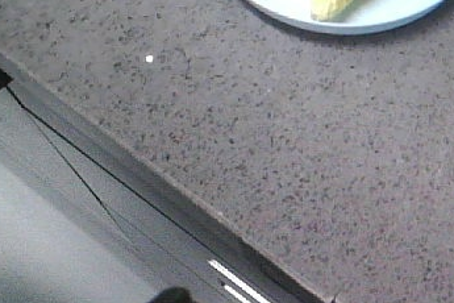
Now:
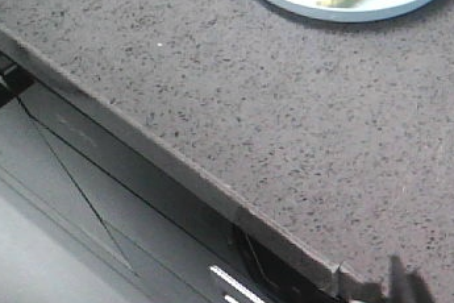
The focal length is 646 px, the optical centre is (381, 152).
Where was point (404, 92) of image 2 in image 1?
[402, 111]
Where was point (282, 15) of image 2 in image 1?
[276, 26]
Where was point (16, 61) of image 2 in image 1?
[3, 70]
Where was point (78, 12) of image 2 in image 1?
[64, 23]
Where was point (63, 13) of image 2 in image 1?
[49, 25]
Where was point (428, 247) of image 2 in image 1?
[424, 278]
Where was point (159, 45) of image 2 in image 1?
[149, 59]
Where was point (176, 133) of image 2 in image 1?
[168, 157]
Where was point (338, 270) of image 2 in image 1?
[333, 302]
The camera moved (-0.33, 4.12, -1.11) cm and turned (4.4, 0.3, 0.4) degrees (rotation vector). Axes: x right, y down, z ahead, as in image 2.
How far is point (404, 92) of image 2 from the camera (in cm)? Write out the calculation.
Same point in image 1: (402, 111)
Lens distortion: small
Without the rotation = (402, 111) rotated by (-4.4, -0.3, -0.4) degrees = (398, 161)
Disparity in y = 161 - 92 = 69 px
Pixels from centre = 161 - 152 = 9 px
Depth = (focal length · move down - pixels from centre · move ahead) / disparity = (646 · 4.12 - 9 · (-1.11)) / 69 = (2661.52 - (-9.99)) / 69 = 2671.51 / 69 = 38.7 cm
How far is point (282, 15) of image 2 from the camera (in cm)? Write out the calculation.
Same point in image 1: (276, 26)
Lens distortion: small
Without the rotation = (276, 26) rotated by (-4.4, -0.3, -0.4) degrees = (273, 77)
Disparity in y = 77 - 15 = 62 px
Pixels from centre = 77 - 152 = -75 px
Depth = (focal length · move down - pixels from centre · move ahead) / disparity = (646 · 4.12 - (-75) · (-1.11)) / 62 = (2661.52 - 83.25) / 62 = 2578.27 / 62 = 41.6 cm
